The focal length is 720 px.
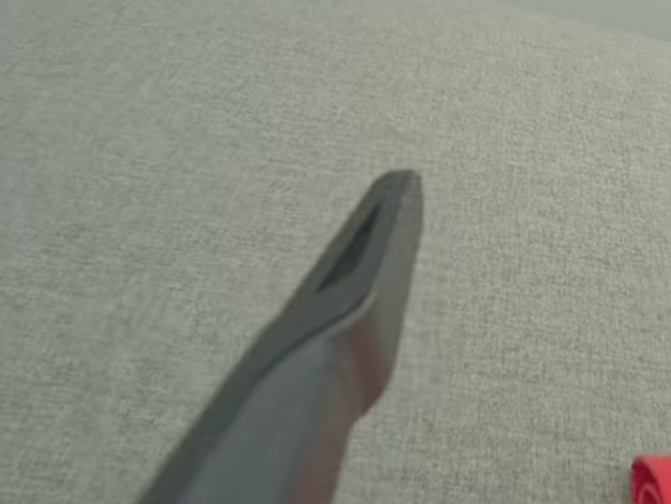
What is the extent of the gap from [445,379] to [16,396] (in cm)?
11.0

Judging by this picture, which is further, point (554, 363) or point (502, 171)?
point (502, 171)

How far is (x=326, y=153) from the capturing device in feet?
0.901

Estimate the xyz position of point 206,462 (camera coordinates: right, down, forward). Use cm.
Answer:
(-1.1, 1.9, 7.4)

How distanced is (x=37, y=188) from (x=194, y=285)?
0.068 meters

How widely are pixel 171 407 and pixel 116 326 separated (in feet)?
0.104

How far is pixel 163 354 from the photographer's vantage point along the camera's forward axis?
0.728 feet

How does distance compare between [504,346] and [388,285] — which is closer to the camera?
[388,285]

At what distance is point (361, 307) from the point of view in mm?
86

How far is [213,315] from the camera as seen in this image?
0.229m

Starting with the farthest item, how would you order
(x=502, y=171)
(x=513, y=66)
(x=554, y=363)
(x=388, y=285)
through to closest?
(x=513, y=66) → (x=502, y=171) → (x=554, y=363) → (x=388, y=285)

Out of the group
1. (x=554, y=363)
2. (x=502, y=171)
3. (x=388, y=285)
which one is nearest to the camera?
(x=388, y=285)

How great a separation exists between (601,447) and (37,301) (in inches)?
6.47

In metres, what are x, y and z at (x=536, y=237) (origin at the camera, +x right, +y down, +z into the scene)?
(0.069, -0.005, 0.248)

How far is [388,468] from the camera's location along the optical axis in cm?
19.8

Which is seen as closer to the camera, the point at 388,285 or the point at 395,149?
the point at 388,285

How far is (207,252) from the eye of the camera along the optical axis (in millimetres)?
245

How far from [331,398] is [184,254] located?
6.67 inches

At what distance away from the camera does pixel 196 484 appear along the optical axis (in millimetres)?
73

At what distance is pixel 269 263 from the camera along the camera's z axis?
24.1cm

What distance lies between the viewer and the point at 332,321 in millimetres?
85

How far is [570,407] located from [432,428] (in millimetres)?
40

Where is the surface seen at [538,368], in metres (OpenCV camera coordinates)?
(0.060, 0.035, 0.214)
